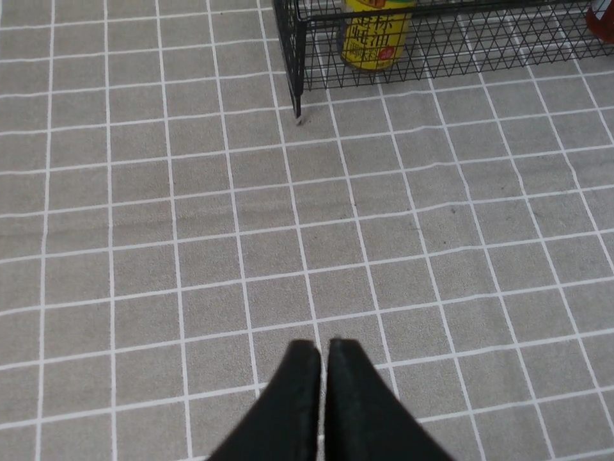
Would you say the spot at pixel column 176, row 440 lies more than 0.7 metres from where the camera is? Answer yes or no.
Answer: no
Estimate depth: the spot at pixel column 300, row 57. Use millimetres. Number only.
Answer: 432
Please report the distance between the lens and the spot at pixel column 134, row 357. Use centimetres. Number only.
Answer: 41
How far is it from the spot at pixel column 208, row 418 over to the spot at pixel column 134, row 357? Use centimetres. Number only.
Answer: 7
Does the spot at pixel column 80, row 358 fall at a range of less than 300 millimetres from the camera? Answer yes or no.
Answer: no
